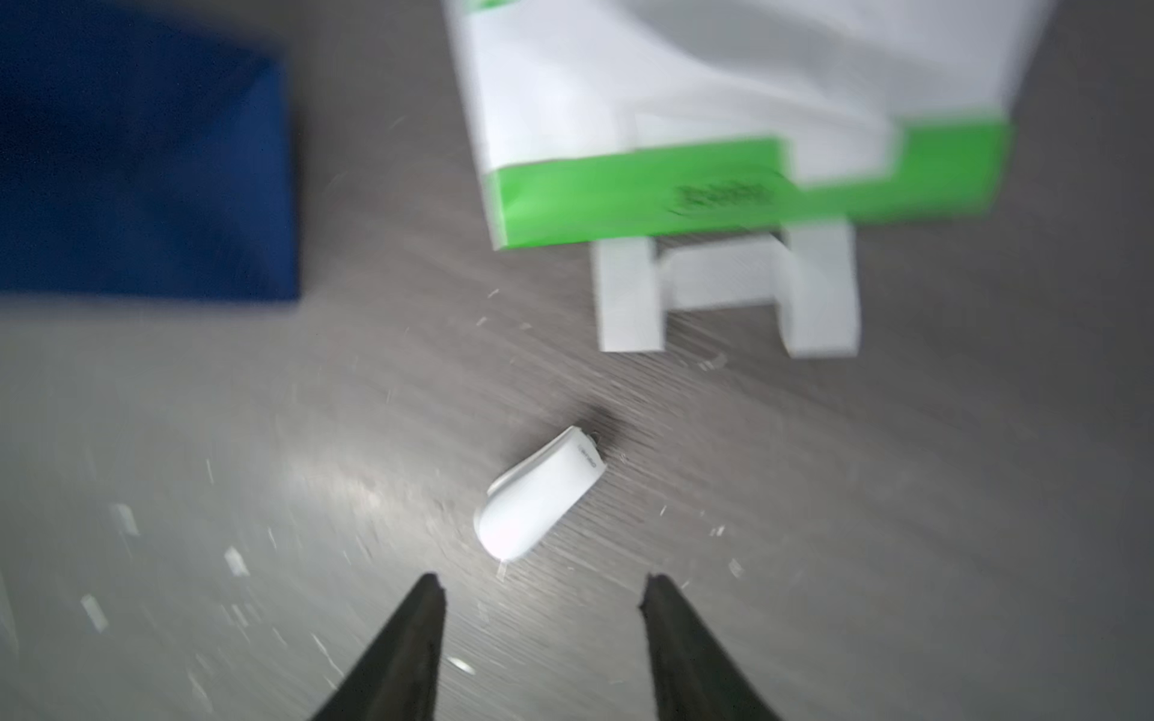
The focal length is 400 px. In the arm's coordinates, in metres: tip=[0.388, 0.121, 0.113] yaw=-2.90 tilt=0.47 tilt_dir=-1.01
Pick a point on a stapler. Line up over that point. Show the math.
Stapler: pixel (540, 493)
Spot straight below the gripper: (586, 494)
Error right in the image ≈ -0.018 m
Error up in the image ≈ 0.000 m
Image right, in the arm's axes = (cos(yaw), sin(yaw)) = (cos(-2.90), sin(-2.90)) = (-0.971, -0.239)
Image up, in the arm's axes = (-sin(yaw), cos(yaw)) = (0.239, -0.971)
Move = error right × image right + error up × image up = -0.018 × (-0.971, -0.239) + 0.000 × (0.239, -0.971) = (0.017, 0.004) m
Goal = tip + move = (0.388, 0.121) + (0.017, 0.004) = (0.405, 0.125) m
Distance to move = √(0.017² + 0.004²) = 0.017 m
Lined up to begin with (within 0.02 m)? 0.017 < 0.02, so yes
